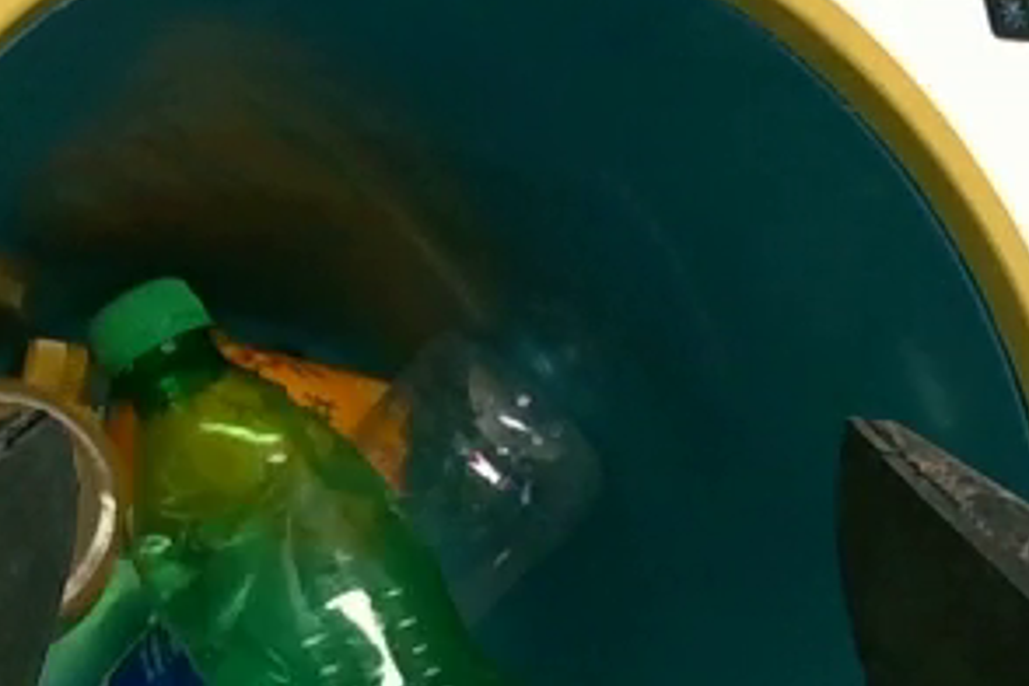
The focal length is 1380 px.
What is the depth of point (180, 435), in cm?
33.0
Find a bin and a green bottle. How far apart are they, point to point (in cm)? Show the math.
Bin: at (397, 85), depth ≈ 30.7 cm
Green bottle: at (295, 586), depth ≈ 31.7 cm
Offset across the image ≈ 11.6 cm
Depth offset = 31.7 - 30.7 = 1.0 cm
Straight-line distance = √(offset across the image² + depth offset²) = √(11.6² + 1.0²) = 11.6 cm
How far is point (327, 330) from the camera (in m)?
0.410
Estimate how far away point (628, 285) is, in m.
0.348
